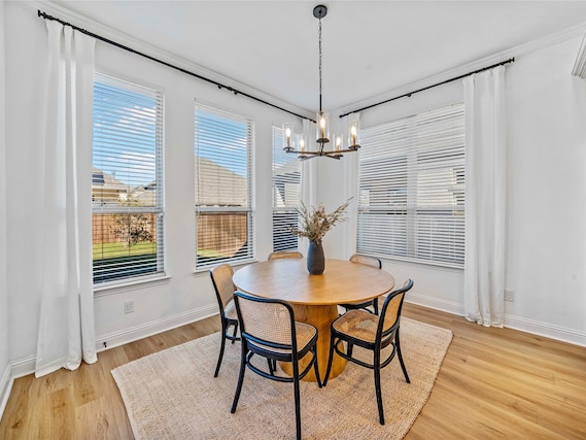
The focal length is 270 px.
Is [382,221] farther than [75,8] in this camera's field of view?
Yes

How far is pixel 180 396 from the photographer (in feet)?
6.13

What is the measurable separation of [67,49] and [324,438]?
3390 millimetres

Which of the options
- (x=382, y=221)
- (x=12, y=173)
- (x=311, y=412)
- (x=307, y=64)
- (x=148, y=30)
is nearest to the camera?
(x=311, y=412)

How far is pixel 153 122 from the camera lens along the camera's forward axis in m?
2.85

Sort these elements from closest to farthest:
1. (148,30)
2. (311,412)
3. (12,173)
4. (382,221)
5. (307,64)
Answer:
1. (311,412)
2. (12,173)
3. (148,30)
4. (307,64)
5. (382,221)

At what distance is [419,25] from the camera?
246 cm

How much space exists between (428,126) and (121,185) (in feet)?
12.0

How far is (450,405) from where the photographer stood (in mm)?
1796

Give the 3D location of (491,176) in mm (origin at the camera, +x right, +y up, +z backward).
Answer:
(2154, 466, -2969)

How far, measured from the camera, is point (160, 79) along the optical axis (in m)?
2.86

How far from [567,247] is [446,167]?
1403 mm

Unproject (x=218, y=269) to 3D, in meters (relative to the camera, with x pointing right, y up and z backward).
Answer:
(-0.60, -0.40, -2.20)

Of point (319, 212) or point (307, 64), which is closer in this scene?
point (319, 212)

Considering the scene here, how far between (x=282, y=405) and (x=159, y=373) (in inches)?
41.2

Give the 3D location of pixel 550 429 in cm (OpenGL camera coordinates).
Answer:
(150, -122, -160)

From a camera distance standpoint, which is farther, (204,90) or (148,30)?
(204,90)

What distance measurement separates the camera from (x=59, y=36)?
7.16 feet

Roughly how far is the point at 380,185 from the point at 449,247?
125cm

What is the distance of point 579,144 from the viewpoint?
256 centimetres

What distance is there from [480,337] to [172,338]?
3098 mm

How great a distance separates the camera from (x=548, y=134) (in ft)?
8.93

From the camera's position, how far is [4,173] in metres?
1.97
